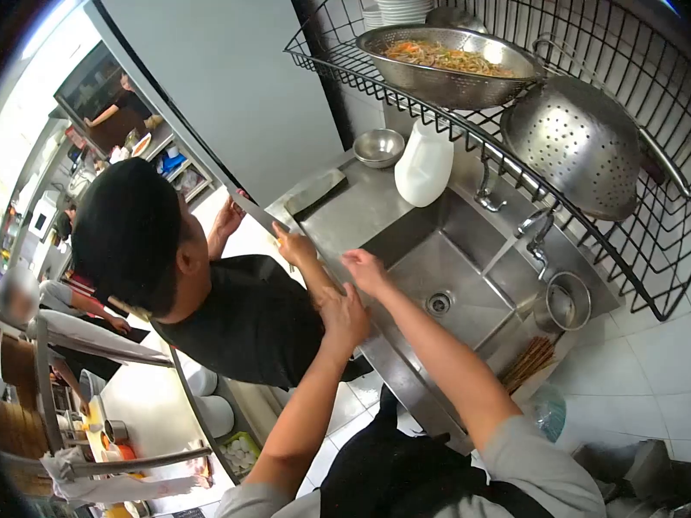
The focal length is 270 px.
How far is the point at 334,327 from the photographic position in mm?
448

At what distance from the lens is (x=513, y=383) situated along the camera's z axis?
483 millimetres

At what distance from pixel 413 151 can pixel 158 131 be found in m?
2.168

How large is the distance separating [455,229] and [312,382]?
0.804 meters

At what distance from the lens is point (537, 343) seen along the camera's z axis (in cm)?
52.0

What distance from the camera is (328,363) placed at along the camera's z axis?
1.310ft

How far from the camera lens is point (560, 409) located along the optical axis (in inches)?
23.44

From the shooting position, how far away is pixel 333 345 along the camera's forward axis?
1.378ft

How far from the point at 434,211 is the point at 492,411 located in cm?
83.9

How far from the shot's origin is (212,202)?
187.0 centimetres

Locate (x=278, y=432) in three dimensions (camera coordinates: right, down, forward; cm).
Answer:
(-10.8, 26.5, 33.5)

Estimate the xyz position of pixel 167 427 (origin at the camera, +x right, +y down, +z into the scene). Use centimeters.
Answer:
(-62.1, 55.6, 60.8)

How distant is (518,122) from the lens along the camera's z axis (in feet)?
0.863

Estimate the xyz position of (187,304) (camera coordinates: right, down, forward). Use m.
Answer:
(-0.238, 0.065, 0.342)

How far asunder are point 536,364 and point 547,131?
0.553 m

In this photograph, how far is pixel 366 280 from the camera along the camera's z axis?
511 mm
